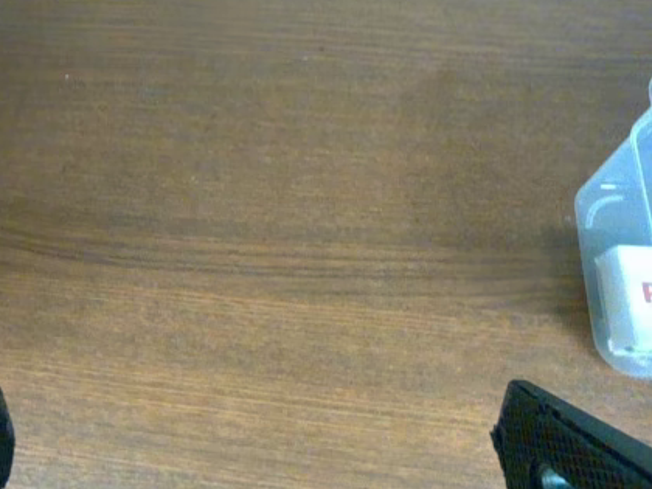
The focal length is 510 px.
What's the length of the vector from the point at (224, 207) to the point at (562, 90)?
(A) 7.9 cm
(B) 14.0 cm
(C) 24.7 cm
C
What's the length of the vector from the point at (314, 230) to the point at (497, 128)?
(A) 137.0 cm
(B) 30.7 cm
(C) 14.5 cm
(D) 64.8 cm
C
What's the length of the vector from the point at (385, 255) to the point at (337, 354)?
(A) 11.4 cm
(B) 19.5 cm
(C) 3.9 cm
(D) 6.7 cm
D
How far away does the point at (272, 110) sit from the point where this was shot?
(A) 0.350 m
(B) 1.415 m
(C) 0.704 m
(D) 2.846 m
A
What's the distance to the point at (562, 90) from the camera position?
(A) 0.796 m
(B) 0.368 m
B
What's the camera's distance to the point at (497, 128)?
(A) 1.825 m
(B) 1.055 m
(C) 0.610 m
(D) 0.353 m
D
